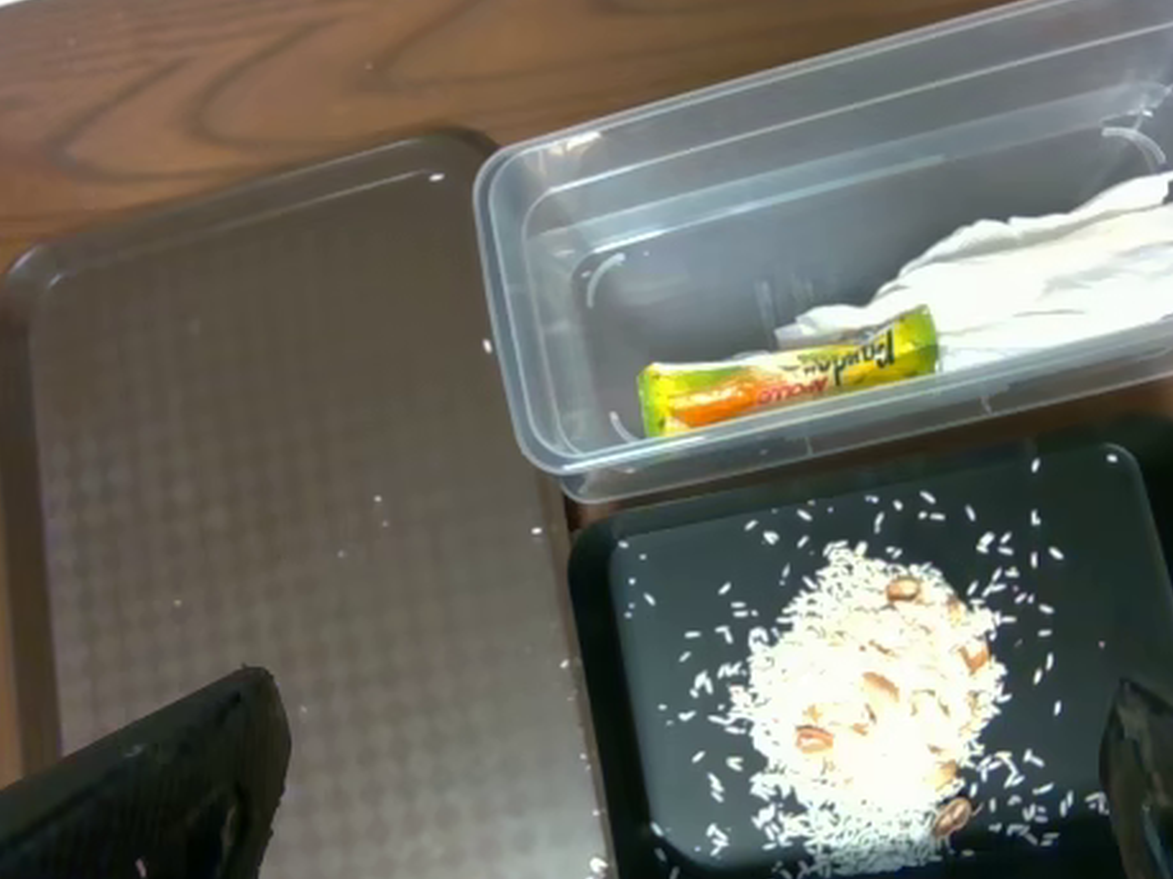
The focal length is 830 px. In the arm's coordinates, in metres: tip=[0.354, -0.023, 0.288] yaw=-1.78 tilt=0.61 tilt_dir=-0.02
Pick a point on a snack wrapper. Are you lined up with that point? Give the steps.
Snack wrapper: at (693, 394)
Spot straight below the gripper: (770, 624)
Gap right in the picture ≈ -0.032 m
Gap up in the picture ≈ 0.102 m
Picture right, in the arm's axes = (cos(yaw), sin(yaw)) = (cos(-1.78), sin(-1.78)) = (-0.208, -0.978)
Picture up, in the arm's axes = (-sin(yaw), cos(yaw)) = (0.978, -0.208)
Move = gap right · picture right + gap up · picture up = -0.032 · (-0.208, -0.978) + 0.102 · (0.978, -0.208) = (0.106, 0.010) m
Target = tip + move = (0.354, -0.023) + (0.106, 0.010) = (0.460, -0.013) m
Length of the move = √(0.106² + 0.010²) = 0.106 m
Lined up (within 0.02 m)? 0.106 ≥ 0.02, so no
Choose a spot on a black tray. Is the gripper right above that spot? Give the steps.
Black tray: at (1141, 588)
Spot straight below the gripper: (770, 624)
Gap right in the picture ≈ 0.162 m
Gap up in the picture ≈ 0.016 m
Picture right, in the arm's axes = (cos(yaw), sin(yaw)) = (cos(-1.78), sin(-1.78)) = (-0.208, -0.978)
Picture up, in the arm's axes = (-sin(yaw), cos(yaw)) = (0.978, -0.208)
Move = gap right · picture right + gap up · picture up = 0.162 · (-0.208, -0.978) + 0.016 · (0.978, -0.208) = (-0.018, -0.162) m
Target = tip + move = (0.354, -0.023) + (-0.018, -0.162) = (0.336, -0.185) m
Length of the move = √((-0.018)² + (-0.162)²) = 0.163 m
Lined up (within 0.02 m)? 0.163 ≥ 0.02, so no
